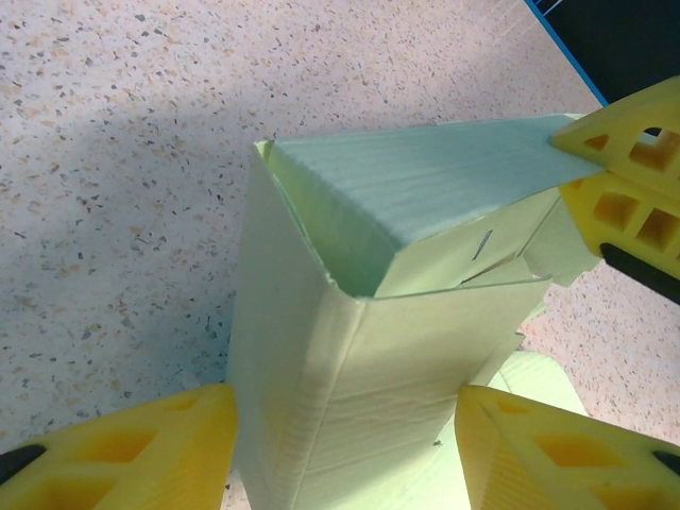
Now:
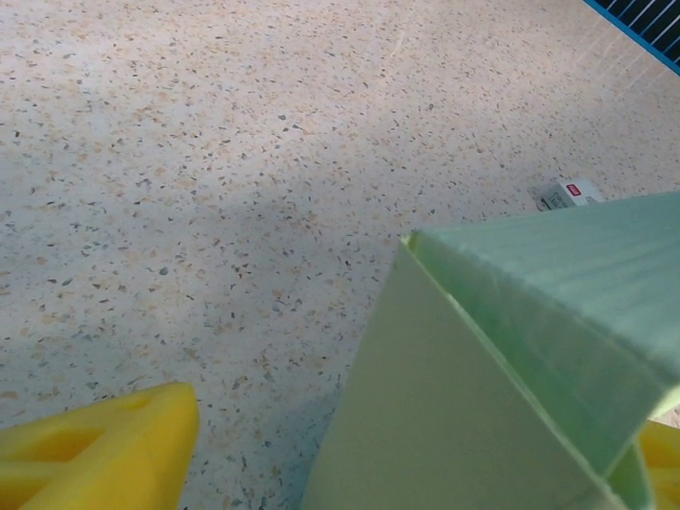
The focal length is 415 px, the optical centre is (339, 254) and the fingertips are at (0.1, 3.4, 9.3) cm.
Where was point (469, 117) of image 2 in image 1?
[356, 45]
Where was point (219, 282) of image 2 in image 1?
[60, 216]
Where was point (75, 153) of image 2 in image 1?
out of view
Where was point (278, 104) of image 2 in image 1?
[135, 1]
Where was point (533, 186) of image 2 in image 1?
[413, 125]
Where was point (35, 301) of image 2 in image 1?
out of view
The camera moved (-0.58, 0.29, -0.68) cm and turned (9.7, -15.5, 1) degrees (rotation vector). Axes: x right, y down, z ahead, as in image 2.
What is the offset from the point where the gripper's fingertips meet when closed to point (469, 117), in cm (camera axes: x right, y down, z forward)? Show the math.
Match in image 1: (356, 45)
Lens distortion: small
Without the rotation = (356, 45) rotated by (-9.7, 15.5, -1) degrees = (465, 119)
Parallax in x = 465 - 469 = -4 px, too small to triangulate
Depth ≈ 28.6 cm
Right of the camera = (x - centre x) * depth / focal length = (469 - 339) * 28.6 / 415 = 9.0 cm
Down from the camera = (y - centre y) * depth / focal length = (117 - 254) * 28.6 / 415 = -9.4 cm
Offset = (right, down, depth) - fingertips = (9.0, -9.4, 28.6) - (0.1, 3.4, 9.3) = (8.9, -12.8, 19.3) cm
Would the fingertips close on that exact spot? no
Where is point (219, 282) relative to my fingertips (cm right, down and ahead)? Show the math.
Match in image 1: (60, 216)
Lens distortion: small, but the parallax is too slight for a reliable depth
Depth ≈ 16.4 cm
Right of the camera = (x - centre x) * depth / focal length = (219 - 339) * 16.4 / 415 = -4.7 cm
Down from the camera = (y - centre y) * depth / focal length = (282 - 254) * 16.4 / 415 = 1.1 cm
Offset = (right, down, depth) - fingertips = (-4.7, 1.1, 16.4) - (0.1, 3.4, 9.3) = (-4.8, -2.3, 7.1) cm
Would the fingertips close on that exact spot? no
